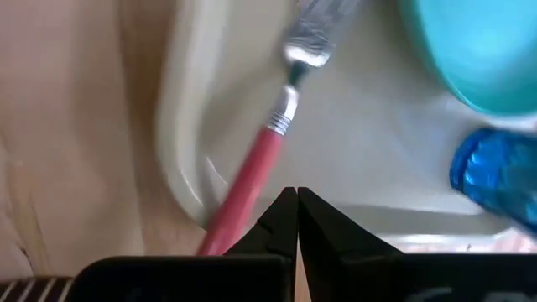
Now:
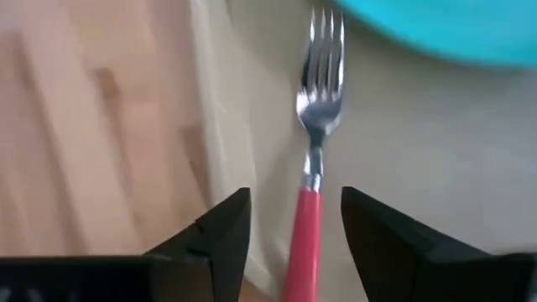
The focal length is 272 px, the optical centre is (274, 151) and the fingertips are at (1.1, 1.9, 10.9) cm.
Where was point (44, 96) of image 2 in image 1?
out of view
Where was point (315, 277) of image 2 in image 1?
[250, 208]
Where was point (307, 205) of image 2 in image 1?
[264, 144]
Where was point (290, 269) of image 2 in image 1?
[228, 201]
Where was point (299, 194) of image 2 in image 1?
[261, 132]
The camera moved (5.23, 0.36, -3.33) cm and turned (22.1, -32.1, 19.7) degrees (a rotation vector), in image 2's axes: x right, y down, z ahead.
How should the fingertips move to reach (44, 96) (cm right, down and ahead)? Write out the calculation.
In image 1: out of view, so can't triangulate
Estimated depth ≈ 19.5 cm
Right of the camera ≈ -16.7 cm
Down from the camera ≈ -4.0 cm
From the fingertips = (right, down, depth) - fingertips = (-16.7, -4.0, 19.5) - (1.1, 1.9, 10.9) = (-17.8, -5.9, 8.6) cm
Between the fingers? no
